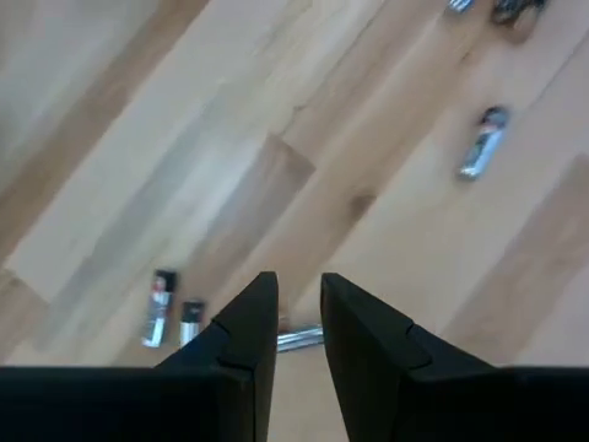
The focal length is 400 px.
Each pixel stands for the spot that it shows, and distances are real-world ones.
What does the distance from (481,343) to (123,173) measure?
0.27 metres

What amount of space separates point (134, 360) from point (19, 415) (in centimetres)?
25.5

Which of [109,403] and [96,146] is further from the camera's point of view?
[96,146]

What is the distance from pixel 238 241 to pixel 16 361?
0.17 metres

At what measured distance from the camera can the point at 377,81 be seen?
0.28 m

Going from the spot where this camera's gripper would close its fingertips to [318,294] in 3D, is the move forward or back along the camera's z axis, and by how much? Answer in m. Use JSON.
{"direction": "forward", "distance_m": 0.161}

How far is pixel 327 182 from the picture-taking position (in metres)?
0.27

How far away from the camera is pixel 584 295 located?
11.07 inches

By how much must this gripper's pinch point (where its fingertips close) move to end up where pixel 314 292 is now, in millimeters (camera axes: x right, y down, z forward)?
(12, 28, 161)

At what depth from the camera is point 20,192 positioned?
0.855 feet

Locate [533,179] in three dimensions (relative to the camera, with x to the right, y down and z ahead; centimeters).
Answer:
(16.1, -2.8, 28.2)

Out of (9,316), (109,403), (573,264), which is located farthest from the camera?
(573,264)

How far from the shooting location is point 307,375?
26.8 cm

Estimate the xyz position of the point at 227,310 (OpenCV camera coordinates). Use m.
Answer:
(-0.014, 0.018, 0.080)

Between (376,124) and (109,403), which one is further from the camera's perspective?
(376,124)

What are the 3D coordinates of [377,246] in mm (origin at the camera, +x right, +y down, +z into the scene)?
(56, 17, 274)

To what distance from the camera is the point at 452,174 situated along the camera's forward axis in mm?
279

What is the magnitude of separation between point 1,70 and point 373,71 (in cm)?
26.0

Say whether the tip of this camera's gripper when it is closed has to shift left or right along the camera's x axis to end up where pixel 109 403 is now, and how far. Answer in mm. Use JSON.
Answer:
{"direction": "left", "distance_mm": 18}

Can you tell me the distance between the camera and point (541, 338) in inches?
10.96

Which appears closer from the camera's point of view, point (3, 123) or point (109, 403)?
point (109, 403)

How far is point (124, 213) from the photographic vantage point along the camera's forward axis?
0.27 meters

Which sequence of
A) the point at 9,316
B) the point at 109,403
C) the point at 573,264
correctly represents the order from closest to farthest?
the point at 109,403 → the point at 9,316 → the point at 573,264

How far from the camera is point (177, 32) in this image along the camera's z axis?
0.27 meters

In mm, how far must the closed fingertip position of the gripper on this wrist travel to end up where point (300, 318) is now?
166

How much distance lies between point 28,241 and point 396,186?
0.26m

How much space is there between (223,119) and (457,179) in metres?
0.16
